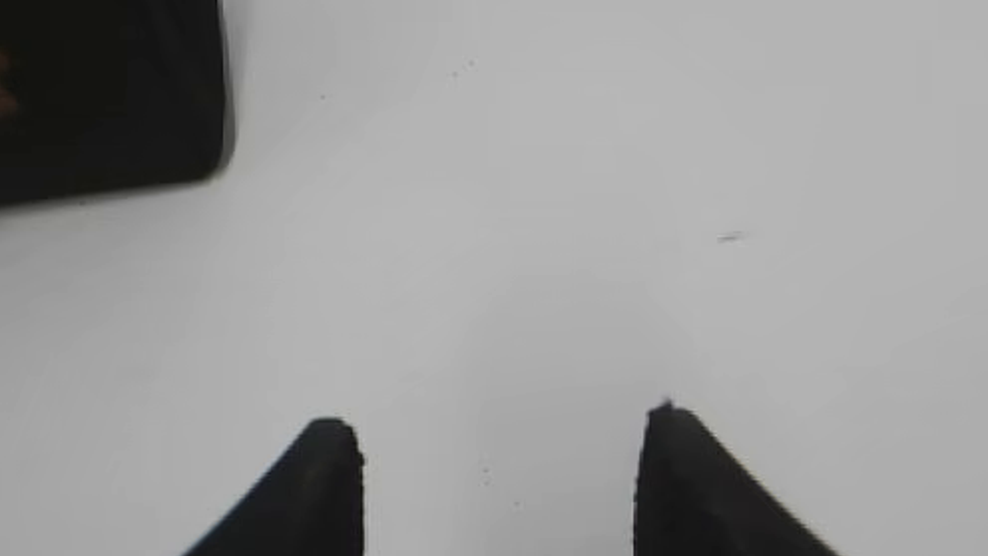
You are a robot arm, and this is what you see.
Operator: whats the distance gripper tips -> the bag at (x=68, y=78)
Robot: Roughly 31.1 cm.
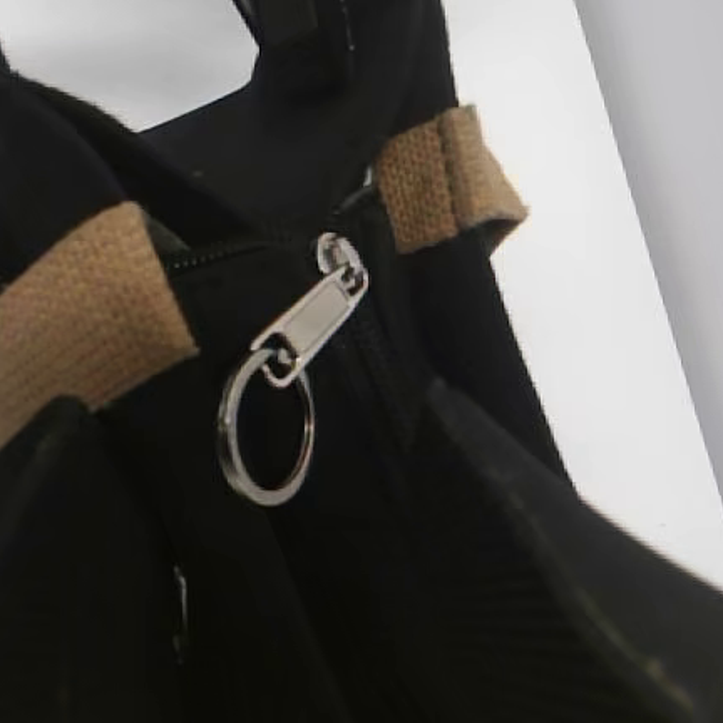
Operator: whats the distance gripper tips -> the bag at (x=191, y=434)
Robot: Roughly 1.2 cm.
